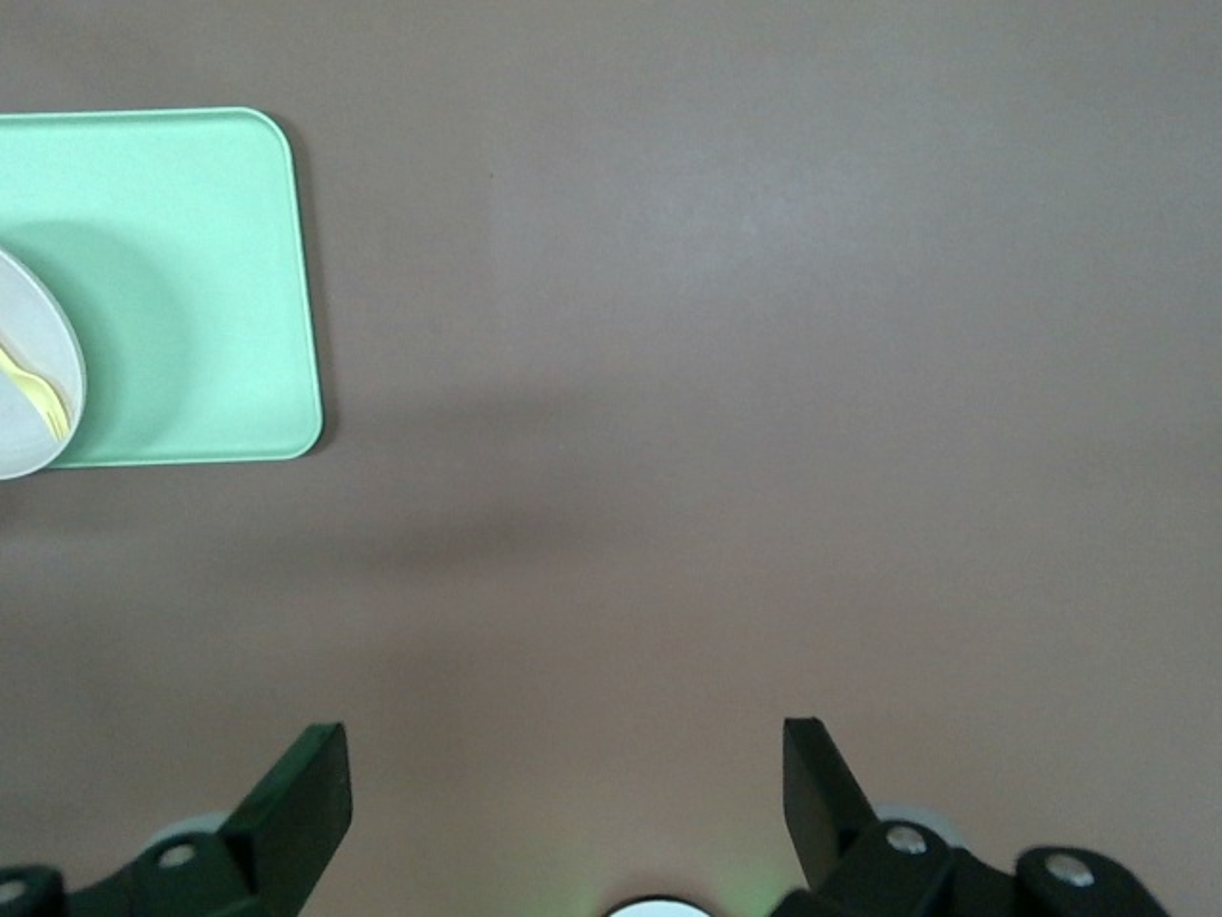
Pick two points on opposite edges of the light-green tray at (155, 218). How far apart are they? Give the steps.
Physical span: about 26.8 cm
Opposite edges: (153, 112), (166, 461)
Span in pixels = sqrt((166 - 153)^2 + (461 - 112)^2) = 349 px
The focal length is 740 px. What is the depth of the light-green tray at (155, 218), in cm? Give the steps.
Depth = focal length * physical span / span in pixels = 740 * 26.8 / 349 = 56.8 cm
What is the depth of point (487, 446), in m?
0.61
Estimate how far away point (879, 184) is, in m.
0.56
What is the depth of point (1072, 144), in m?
0.56
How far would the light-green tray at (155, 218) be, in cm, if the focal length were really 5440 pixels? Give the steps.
Depth = focal length * physical span / span in pixels = 5440 * 26.8 / 349 = 417.7 cm
